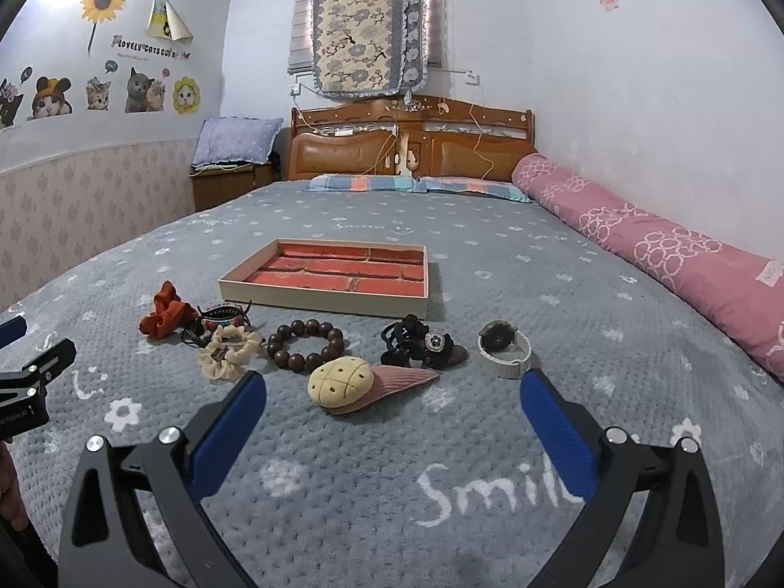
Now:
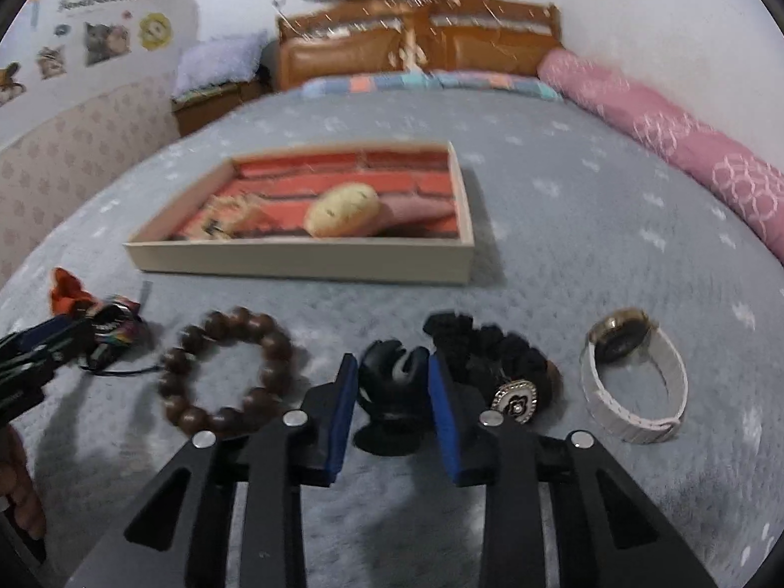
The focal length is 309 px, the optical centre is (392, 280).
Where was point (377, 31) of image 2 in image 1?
[376, 133]
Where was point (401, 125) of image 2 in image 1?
[392, 229]
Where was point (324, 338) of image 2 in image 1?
[356, 336]
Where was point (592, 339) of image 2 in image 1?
[480, 334]
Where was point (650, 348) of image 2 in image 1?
[517, 343]
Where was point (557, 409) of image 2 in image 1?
[464, 364]
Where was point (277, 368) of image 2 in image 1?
[337, 341]
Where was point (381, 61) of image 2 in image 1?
[377, 162]
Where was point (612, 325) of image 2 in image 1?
[489, 327]
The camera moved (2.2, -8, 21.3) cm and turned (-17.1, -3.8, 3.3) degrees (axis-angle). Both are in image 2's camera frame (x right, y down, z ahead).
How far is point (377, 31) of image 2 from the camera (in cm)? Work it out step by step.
Match in image 1: (376, 133)
Lens distortion: too large to triangulate
Estimated depth: about 139.6 cm
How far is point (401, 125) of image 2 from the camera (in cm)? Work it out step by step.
Match in image 1: (392, 229)
Lens distortion: too large to triangulate
Estimated depth: about 59.9 cm
